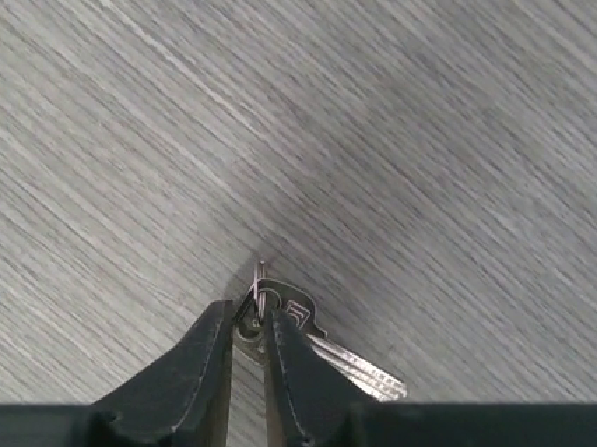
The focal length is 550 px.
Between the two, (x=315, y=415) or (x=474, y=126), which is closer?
(x=315, y=415)

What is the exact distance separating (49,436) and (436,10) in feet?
0.457

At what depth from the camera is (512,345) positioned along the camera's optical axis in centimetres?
15.3

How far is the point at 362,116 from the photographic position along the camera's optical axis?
14.6cm

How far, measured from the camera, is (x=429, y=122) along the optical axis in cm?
14.6

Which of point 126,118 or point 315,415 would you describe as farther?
point 126,118

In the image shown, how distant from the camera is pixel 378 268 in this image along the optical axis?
0.151 m

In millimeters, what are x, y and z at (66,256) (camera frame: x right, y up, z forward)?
(-66, -9, 151)

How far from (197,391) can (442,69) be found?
0.104m

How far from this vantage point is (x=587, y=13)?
0.143m

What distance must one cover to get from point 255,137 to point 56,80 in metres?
0.056

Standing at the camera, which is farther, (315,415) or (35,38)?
(35,38)

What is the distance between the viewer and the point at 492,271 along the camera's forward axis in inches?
5.93

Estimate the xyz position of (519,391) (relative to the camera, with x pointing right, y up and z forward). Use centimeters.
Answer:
(6.1, -4.7, 15.4)

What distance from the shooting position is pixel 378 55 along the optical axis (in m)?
0.145

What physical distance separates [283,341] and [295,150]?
57 mm

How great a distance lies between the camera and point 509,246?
0.150m

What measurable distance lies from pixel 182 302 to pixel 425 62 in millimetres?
91

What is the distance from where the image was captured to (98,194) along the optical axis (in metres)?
0.149

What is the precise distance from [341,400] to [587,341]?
0.330 feet

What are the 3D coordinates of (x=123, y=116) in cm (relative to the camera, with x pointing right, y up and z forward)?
(-4.7, 2.9, 14.7)
